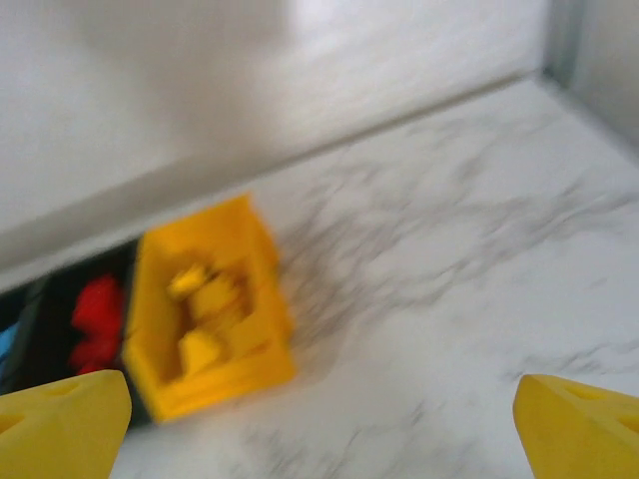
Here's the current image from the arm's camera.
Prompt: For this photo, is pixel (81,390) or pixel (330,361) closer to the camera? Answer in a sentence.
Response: Pixel (81,390) is closer.

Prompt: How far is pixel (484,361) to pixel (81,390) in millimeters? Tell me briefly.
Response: Just about 290mm.

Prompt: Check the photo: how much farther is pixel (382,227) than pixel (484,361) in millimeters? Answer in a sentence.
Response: Pixel (382,227) is farther by 115mm.

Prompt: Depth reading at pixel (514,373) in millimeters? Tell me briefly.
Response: Looks like 289mm.

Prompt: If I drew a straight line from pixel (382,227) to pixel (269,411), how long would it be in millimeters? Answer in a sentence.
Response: My estimate is 212mm.

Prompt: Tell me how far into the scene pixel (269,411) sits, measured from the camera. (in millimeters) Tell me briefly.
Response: Roughly 328mm.

